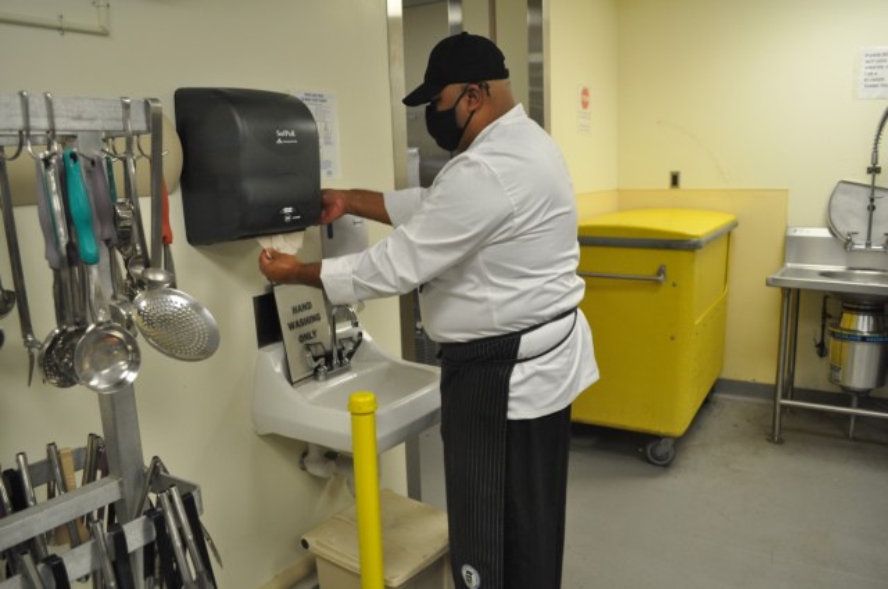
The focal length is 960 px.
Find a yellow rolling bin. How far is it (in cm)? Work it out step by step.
Location: (655, 318)
Endpoints: (647, 456), (663, 209)
Size in the image = √((663 - 647)² + (456 - 209)²) = 248 px
Real size ≈ 91.5 cm
Depth = focal length × real size / size in the image = 960 × 91.5 / 248 = 354.2 cm
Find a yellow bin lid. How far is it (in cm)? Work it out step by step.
Location: (655, 229)
Endpoints: (577, 232), (736, 225)
Size in the image = √((736 - 577)² + (232 - 225)²) = 159 px
Real size ≈ 58.4 cm
Depth = focal length × real size / size in the image = 960 × 58.4 / 159 = 352.6 cm
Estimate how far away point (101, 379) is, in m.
1.645
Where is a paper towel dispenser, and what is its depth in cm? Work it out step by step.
Location: (246, 164)
Endpoints: (221, 89), (269, 233)
Size in the image = √((269 - 221)² + (233 - 89)²) = 152 px
Real size ≈ 34.0 cm
Depth = focal length × real size / size in the image = 960 × 34.0 / 152 = 214.7 cm
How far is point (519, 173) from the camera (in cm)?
211.9
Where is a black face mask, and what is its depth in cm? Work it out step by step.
Location: (446, 125)
Endpoints: (444, 148), (466, 86)
Size in the image = √((466 - 444)² + (148 - 86)²) = 66 px
Real size ≈ 15.9 cm
Depth = focal length × real size / size in the image = 960 × 15.9 / 66 = 231.3 cm
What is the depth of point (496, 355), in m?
2.209
